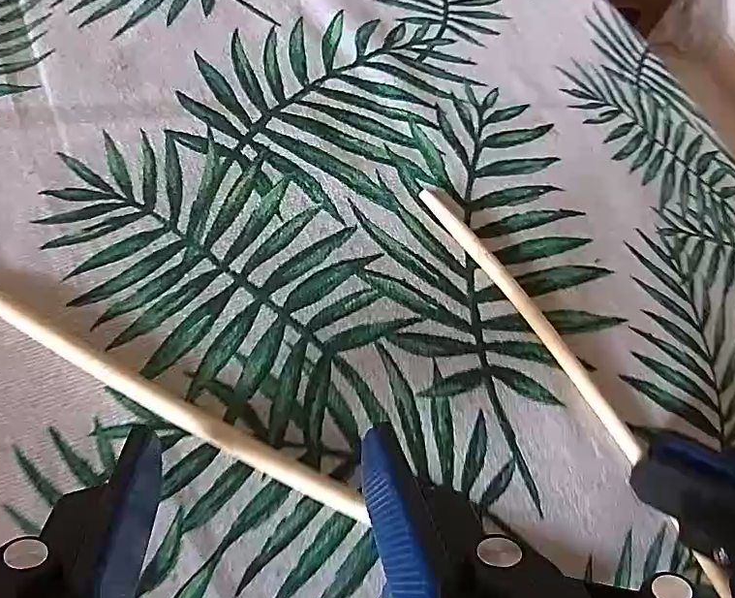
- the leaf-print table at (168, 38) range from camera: 0.189 m
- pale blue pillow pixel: can't see any pale blue pillow
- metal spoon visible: NO
